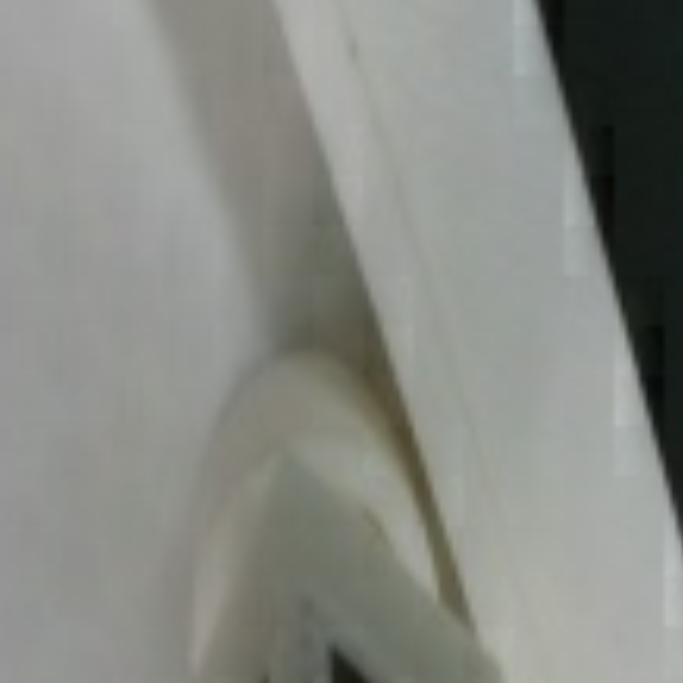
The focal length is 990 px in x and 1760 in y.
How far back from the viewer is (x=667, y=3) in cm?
15.0

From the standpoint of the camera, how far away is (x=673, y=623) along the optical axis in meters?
0.132

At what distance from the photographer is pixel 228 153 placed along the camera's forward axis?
146 millimetres

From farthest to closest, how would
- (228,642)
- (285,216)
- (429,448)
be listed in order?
1. (285,216)
2. (429,448)
3. (228,642)

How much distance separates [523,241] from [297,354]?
0.041m

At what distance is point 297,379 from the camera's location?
145 mm

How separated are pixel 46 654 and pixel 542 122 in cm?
8.9

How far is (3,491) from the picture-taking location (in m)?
0.150

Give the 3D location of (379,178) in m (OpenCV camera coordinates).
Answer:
(0.005, -0.011, 0.121)

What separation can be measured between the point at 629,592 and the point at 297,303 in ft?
0.176

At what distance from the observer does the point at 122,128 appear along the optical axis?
14.4cm

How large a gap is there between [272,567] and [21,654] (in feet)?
0.232

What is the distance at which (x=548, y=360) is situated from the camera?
0.412 ft

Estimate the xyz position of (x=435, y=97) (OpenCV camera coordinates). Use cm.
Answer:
(1.1, -1.6, 12.0)

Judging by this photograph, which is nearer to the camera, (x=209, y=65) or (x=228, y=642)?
(x=228, y=642)

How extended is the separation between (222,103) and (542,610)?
0.061 meters

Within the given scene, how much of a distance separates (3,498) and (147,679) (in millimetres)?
27

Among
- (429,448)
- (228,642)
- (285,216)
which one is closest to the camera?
(228,642)

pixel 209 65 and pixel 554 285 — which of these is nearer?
pixel 554 285

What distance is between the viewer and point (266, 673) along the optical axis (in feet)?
0.293

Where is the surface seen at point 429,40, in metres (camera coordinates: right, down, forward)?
(0.010, -0.020, 0.119)

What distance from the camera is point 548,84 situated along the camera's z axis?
0.121m

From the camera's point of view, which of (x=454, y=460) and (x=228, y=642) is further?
(x=454, y=460)
